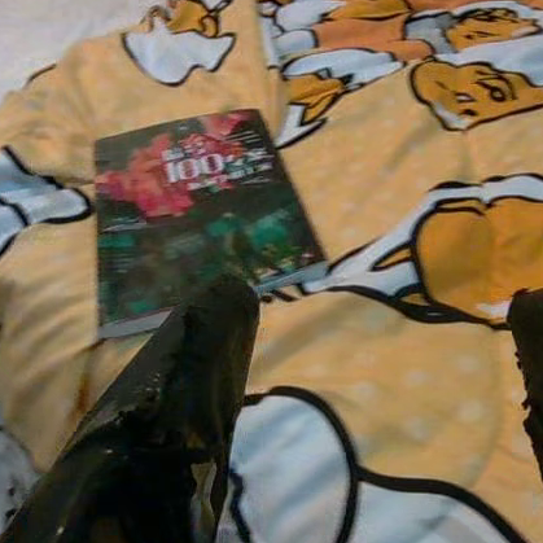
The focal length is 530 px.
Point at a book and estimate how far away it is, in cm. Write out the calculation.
Location: (197, 201)
Edges: (97, 242), (290, 183)
Apparent size = √((290 − 97)² + (242 − 183)²) = 202 px
True size ≈ 13.8 cm
Distance = focal length × true size / apparent size = 530 × 13.8 / 202 = 36.2 cm
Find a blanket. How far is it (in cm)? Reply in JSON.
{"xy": [496, 126], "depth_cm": 41.9}
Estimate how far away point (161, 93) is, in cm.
48.7
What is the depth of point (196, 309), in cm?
8.4
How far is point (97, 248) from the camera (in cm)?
34.8
